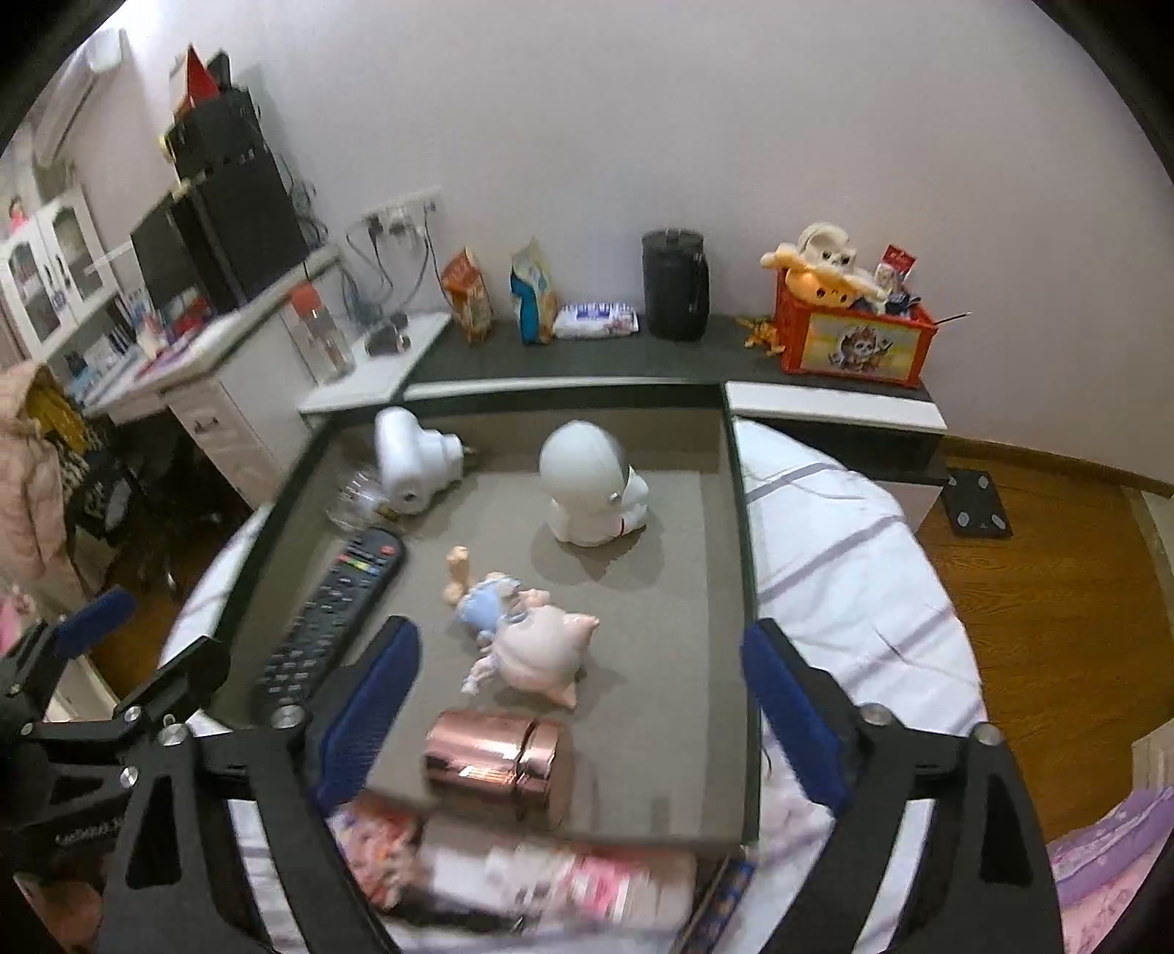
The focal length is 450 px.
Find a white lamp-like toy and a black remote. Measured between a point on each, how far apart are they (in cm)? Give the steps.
White lamp-like toy: pixel (596, 494), depth ≈ 21.7 cm
Black remote: pixel (332, 617), depth ≈ 23.1 cm
Offset in the image plane ≈ 16.8 cm
Depth offset = 23.1 - 21.7 = 1.4 cm
Total distance = √(offset in the image plane² + depth offset²) = √(16.8² + 1.4²) = 16.9 cm
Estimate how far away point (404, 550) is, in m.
0.27
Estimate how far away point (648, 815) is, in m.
0.16
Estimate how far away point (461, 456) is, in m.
0.29
